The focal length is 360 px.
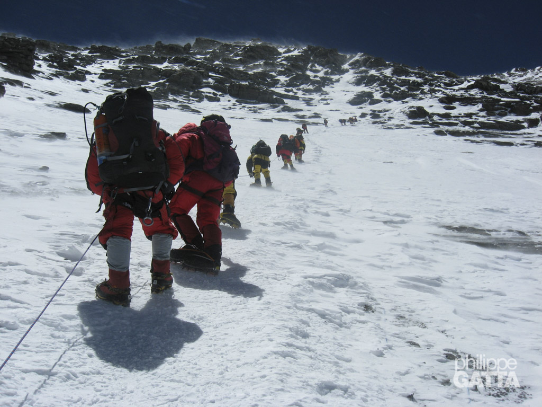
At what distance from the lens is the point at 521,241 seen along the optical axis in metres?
6.24

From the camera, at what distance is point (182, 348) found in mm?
2279

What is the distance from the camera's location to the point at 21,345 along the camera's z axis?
1951 mm

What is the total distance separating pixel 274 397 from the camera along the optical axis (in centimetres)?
183

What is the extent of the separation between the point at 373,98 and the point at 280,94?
19.9 m

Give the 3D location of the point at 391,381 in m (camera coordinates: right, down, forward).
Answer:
(0.77, 1.13, 2.26)

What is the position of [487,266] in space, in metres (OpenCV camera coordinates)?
(3.01, 0.87, 4.96)

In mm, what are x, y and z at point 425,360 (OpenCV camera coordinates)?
(1111, 1126, 2572)

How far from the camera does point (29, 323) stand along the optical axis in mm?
2160

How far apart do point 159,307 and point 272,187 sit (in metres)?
6.75

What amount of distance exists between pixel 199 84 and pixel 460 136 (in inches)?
2080

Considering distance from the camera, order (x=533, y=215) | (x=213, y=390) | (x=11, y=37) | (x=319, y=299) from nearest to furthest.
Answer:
(x=213, y=390)
(x=319, y=299)
(x=533, y=215)
(x=11, y=37)

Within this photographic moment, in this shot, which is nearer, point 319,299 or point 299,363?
point 299,363

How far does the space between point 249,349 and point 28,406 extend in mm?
1159

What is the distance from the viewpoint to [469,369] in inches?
99.0

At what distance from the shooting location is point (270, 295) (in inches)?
123

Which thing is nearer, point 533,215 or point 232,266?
point 232,266

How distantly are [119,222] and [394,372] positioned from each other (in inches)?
88.4

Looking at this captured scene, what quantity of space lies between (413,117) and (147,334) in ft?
189

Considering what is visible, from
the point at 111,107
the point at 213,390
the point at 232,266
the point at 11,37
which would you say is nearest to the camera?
the point at 213,390

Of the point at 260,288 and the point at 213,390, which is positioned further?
the point at 260,288

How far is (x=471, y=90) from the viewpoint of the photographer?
7062 cm

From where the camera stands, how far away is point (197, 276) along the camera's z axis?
349cm
